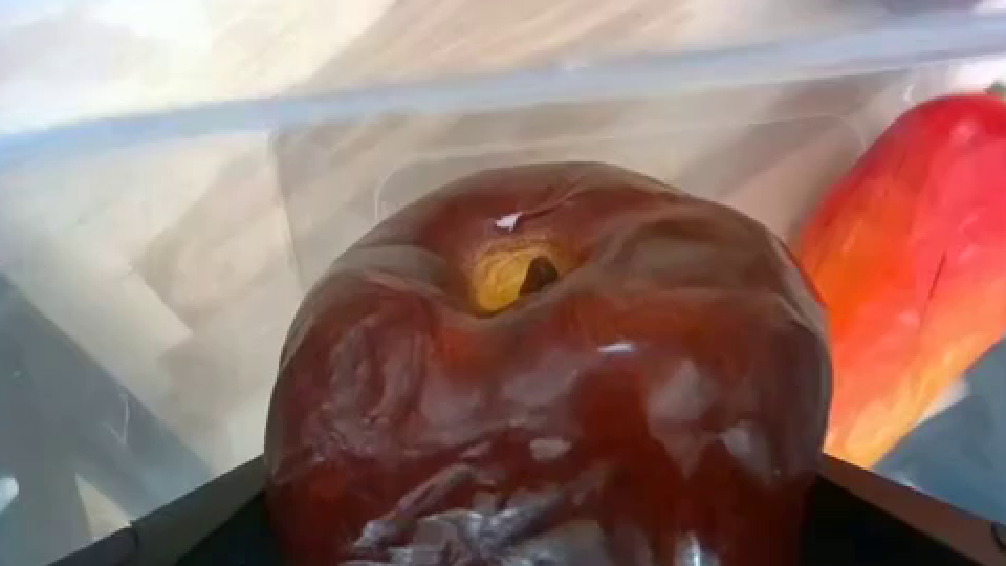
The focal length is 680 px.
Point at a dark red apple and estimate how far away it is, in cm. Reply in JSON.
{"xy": [548, 428], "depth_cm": 7.1}
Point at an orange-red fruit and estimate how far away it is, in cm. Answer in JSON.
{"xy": [931, 263], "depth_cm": 17.7}
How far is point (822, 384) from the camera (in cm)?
8.0
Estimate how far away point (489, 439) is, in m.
0.073
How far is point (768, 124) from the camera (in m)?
0.204
